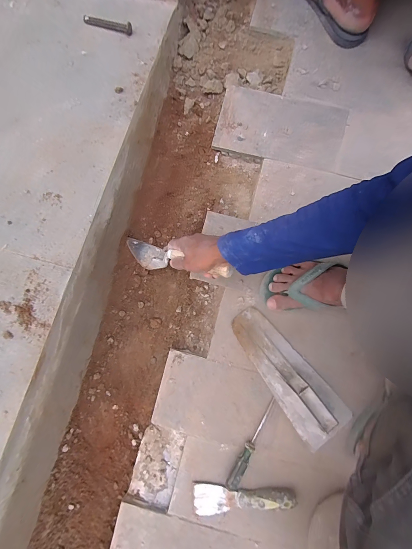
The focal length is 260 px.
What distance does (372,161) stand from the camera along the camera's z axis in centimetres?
56.8

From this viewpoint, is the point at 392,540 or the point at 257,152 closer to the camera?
the point at 392,540

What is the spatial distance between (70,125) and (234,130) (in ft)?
1.088

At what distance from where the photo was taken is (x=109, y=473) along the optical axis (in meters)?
0.546

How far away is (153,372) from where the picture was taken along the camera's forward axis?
1.874ft

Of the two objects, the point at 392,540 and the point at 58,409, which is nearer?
the point at 392,540

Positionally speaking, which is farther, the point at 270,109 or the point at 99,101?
the point at 270,109

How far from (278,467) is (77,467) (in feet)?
1.359

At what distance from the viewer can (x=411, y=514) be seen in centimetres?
20.4

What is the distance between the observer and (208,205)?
23.69 inches

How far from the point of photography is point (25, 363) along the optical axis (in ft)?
1.313

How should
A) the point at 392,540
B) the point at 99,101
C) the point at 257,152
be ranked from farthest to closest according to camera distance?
the point at 257,152 > the point at 99,101 > the point at 392,540

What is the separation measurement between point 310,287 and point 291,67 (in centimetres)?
50.5

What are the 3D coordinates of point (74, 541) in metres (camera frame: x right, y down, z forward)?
(-0.271, 0.550, 0.537)

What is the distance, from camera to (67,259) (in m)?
0.434

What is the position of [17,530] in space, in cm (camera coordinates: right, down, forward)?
(-33.9, 46.0, 46.8)

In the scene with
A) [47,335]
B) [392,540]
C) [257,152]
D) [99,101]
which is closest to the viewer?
[392,540]

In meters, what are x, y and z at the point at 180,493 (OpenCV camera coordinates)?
(-0.050, 0.428, 0.508)

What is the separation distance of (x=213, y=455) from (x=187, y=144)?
68.2 centimetres

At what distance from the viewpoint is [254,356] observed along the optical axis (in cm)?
53.3

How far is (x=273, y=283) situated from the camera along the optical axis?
528mm

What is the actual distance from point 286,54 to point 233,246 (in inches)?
21.75

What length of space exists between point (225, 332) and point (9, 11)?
79.7 centimetres
